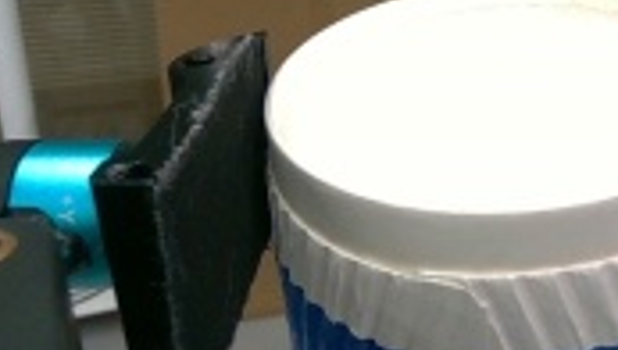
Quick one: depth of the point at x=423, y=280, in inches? approximately 2.9 in
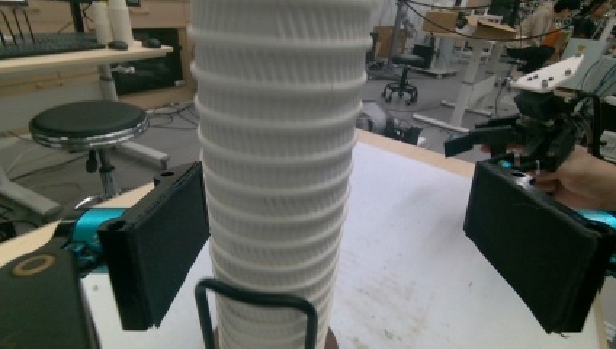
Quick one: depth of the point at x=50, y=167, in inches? approximately 69.9 in
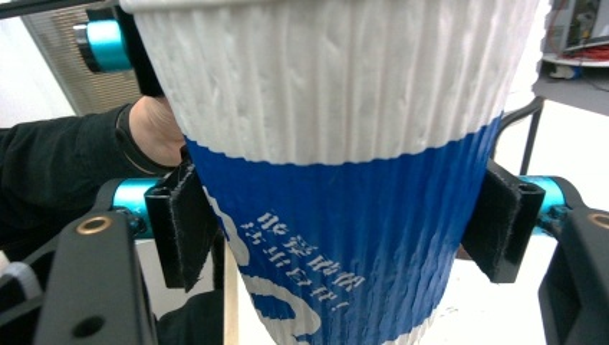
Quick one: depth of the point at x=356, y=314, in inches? approximately 3.0 in
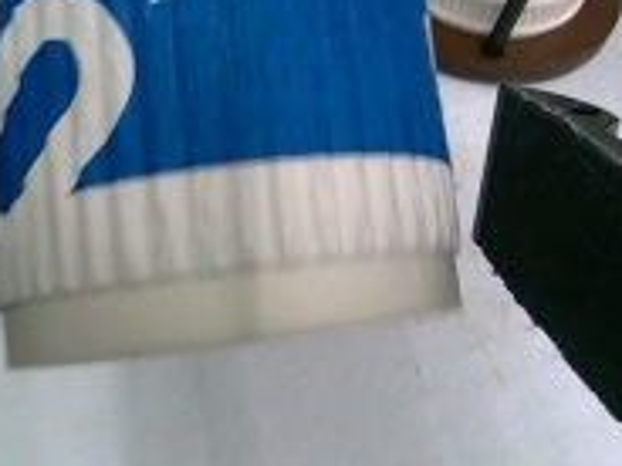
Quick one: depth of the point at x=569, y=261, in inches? approximately 3.8 in
